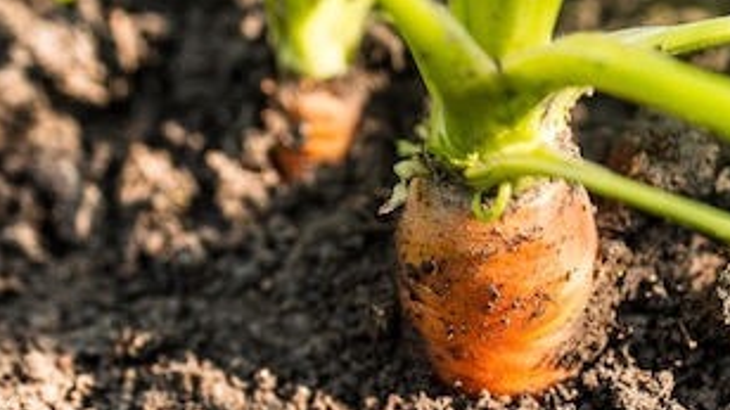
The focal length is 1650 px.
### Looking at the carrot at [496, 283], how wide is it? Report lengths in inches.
about 1.4 inches

